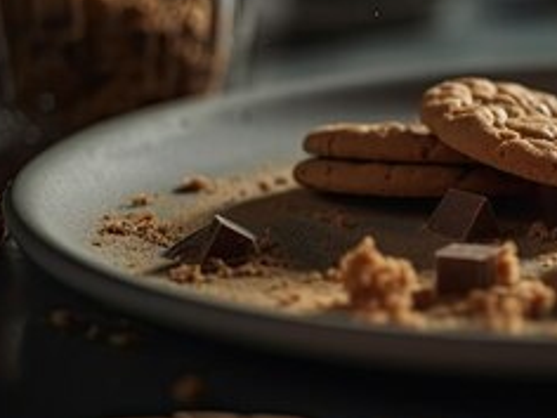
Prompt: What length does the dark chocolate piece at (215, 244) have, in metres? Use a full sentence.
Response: At its longest, the dark chocolate piece at (215, 244) measures roughly 0.019 meters.

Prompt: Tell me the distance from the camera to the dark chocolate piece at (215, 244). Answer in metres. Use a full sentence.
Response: The depth at the dark chocolate piece at (215, 244) is 0.597 meters.

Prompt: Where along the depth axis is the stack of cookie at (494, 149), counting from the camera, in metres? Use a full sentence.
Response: Along the camera's viewing axis, the stack of cookie at (494, 149) is 0.621 meters out.

